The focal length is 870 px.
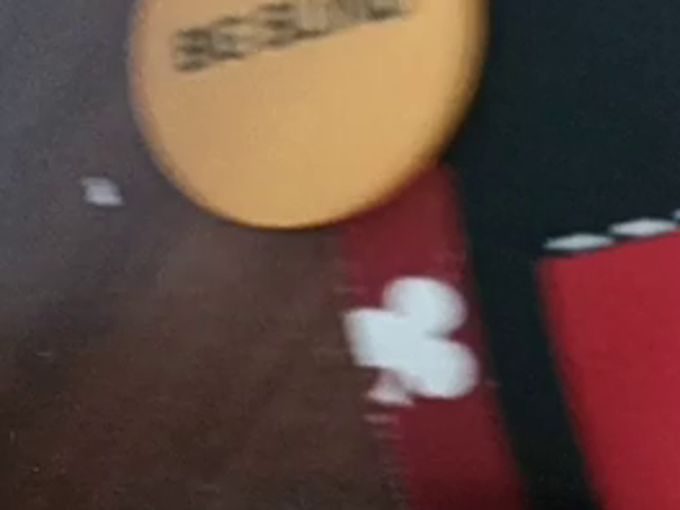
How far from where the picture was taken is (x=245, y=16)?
0.357 feet

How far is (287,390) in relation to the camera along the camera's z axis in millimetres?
114

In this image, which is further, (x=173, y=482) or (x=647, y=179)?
(x=173, y=482)

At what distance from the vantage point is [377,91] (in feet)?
0.334

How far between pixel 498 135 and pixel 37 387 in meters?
0.083

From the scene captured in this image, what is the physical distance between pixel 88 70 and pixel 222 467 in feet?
0.198

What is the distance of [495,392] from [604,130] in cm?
3.3

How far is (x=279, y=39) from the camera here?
0.107 metres

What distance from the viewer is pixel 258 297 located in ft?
0.379

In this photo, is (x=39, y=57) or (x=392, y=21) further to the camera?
(x=39, y=57)

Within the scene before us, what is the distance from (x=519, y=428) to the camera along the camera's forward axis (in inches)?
3.93

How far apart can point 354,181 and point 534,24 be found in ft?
0.093

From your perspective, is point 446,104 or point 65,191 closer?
point 446,104

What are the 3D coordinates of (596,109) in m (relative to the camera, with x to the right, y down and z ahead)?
(0.029, -0.017, 0.094)

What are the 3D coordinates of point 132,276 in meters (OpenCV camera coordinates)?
(-0.030, 0.003, 0.124)

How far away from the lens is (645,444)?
0.309 feet

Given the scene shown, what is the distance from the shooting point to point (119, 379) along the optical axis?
0.126 metres

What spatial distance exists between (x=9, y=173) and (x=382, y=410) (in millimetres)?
71

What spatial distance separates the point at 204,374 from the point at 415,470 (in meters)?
0.033

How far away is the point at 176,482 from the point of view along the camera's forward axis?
0.403 ft

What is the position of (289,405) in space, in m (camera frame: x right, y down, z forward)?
(-0.007, 0.020, 0.115)
